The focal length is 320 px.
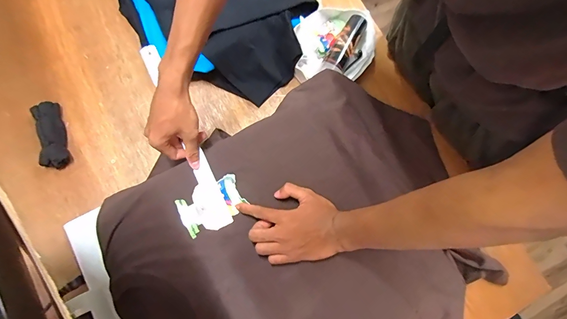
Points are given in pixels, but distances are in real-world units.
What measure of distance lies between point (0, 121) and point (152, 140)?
37.7 centimetres

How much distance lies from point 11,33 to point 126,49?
211 mm

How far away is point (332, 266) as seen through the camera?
1.657ft

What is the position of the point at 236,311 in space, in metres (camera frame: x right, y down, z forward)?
(-0.071, 0.230, 0.477)

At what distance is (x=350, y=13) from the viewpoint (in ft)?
2.253

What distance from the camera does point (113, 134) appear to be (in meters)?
0.629

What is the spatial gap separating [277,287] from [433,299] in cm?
25.0

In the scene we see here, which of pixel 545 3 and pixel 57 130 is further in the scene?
pixel 57 130

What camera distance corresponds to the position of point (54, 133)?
1.981ft

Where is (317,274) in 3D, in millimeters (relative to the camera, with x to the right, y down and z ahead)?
(55, 183, 502)

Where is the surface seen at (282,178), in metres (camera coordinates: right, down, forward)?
(-0.002, 0.033, 0.531)

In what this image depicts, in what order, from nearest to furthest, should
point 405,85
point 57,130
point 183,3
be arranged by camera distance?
point 183,3
point 57,130
point 405,85

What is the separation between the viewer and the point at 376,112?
64.2 centimetres

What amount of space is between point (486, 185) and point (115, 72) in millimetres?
687

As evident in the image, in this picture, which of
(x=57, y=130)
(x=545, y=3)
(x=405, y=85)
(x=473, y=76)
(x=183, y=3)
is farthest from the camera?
(x=405, y=85)

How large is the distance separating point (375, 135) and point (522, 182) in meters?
0.424

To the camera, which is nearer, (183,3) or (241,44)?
(183,3)

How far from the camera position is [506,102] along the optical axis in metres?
0.453

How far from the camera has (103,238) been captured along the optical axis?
0.486 m

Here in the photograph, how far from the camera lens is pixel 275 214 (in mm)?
482

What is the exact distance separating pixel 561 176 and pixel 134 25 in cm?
73.6

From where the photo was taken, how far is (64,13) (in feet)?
2.208
